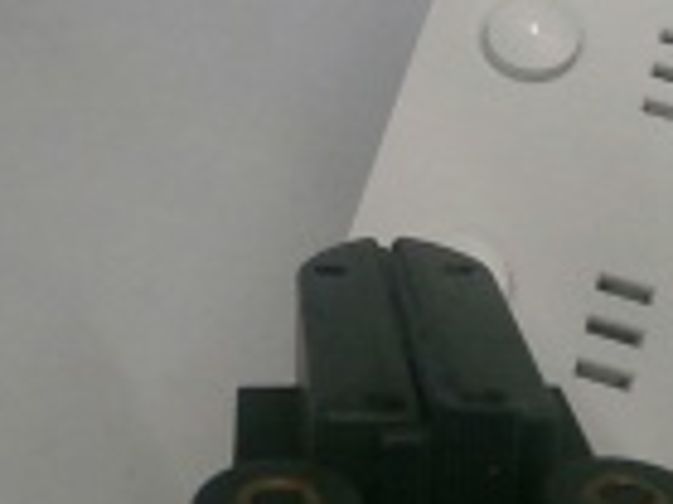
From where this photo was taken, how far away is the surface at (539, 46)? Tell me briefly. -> Approximately 161 mm.
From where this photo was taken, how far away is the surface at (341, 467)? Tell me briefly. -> Approximately 73 mm.
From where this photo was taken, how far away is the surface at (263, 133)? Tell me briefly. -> Approximately 193 mm.
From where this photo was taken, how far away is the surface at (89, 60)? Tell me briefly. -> Approximately 199 mm.
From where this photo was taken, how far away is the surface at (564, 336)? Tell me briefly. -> Approximately 146 mm.
